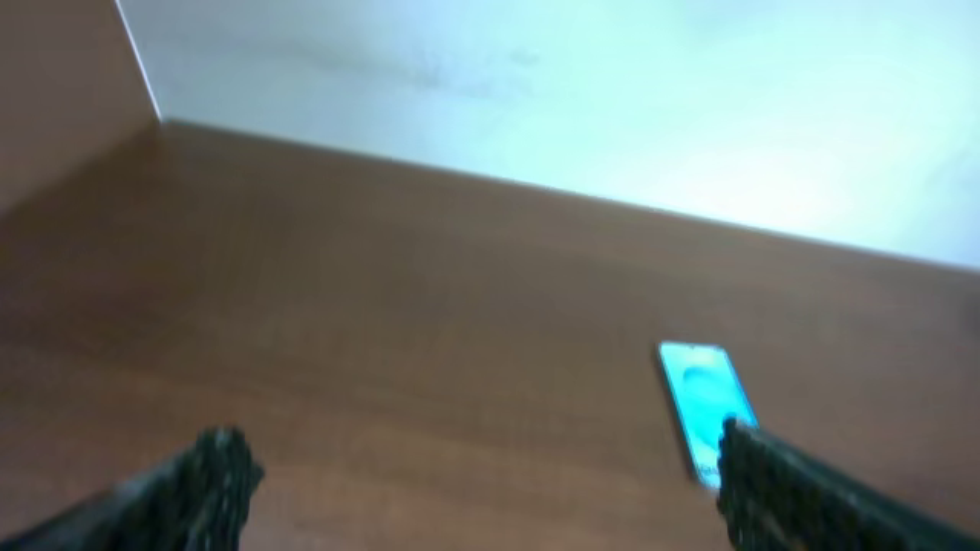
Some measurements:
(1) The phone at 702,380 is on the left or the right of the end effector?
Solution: right
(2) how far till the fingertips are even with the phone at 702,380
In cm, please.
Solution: 29.8 cm
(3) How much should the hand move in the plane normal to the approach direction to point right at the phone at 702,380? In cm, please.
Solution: 19.4 cm right, 21.5 cm down
